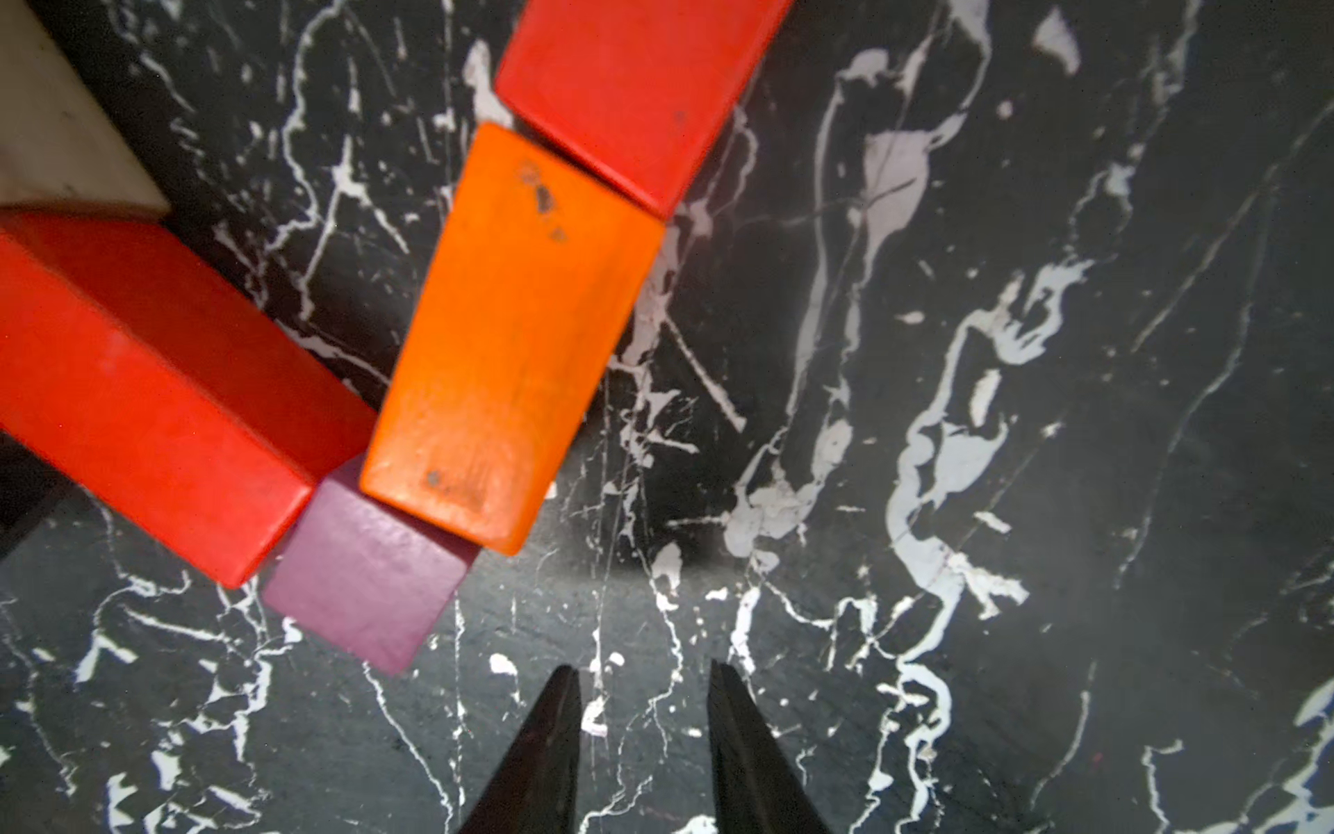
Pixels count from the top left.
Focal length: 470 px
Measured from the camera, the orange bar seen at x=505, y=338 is 73 mm away.
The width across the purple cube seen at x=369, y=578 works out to 29 mm.
